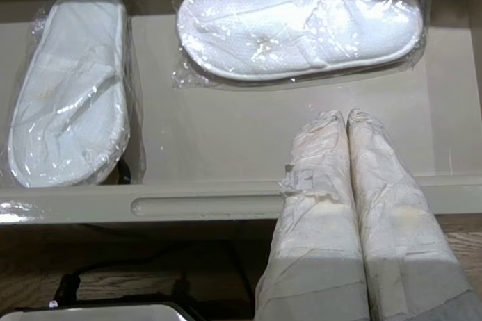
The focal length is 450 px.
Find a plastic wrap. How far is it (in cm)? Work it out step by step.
Pixel: (281, 27)
Edge pixels: (176, 26), (428, 13)
Size in the image = sqrt((428 - 176)^2 + (26 - 13)^2) = 252 px
Real size ≈ 28.8 cm
Depth = focal length * real size / size in the image = 450 * 28.8 / 252 = 51.4 cm
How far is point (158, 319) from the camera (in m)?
0.599
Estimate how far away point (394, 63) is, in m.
0.528
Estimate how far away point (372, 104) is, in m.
0.518
